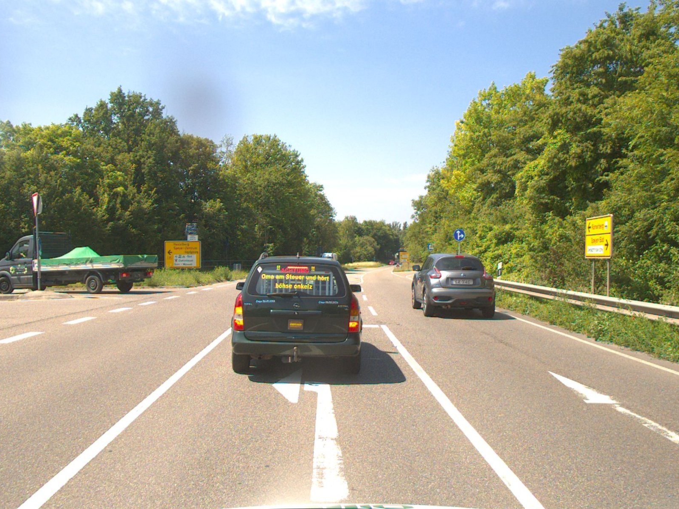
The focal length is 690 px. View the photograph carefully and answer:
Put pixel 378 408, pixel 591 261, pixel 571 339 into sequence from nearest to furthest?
1. pixel 378 408
2. pixel 571 339
3. pixel 591 261

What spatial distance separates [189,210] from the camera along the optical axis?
6440cm

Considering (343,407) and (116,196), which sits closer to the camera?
(343,407)

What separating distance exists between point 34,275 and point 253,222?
4770cm

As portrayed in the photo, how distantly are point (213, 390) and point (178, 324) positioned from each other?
7.04 m

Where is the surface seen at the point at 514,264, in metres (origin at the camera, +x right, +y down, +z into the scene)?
(8.10, 0.42, 32.02)

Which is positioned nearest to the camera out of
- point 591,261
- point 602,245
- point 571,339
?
point 571,339

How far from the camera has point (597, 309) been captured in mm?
14215

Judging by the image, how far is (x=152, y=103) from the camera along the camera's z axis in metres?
61.8

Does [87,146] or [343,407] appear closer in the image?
[343,407]

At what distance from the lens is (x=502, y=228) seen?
1342 inches

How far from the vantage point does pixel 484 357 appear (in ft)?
34.6

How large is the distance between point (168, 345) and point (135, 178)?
53700 mm

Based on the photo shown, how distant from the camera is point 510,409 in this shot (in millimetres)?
7255

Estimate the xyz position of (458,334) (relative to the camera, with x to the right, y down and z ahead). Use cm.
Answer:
(235, 150, 1354)

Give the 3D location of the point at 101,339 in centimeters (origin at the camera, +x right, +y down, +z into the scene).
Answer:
(-415, 142, 1188)

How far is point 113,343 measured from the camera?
11151mm

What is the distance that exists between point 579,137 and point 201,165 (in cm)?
4781

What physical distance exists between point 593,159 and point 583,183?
3.11ft

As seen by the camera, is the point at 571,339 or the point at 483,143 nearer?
the point at 571,339

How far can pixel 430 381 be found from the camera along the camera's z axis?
332 inches

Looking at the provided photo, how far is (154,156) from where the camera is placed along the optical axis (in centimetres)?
5665

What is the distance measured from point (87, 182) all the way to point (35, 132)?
581 cm
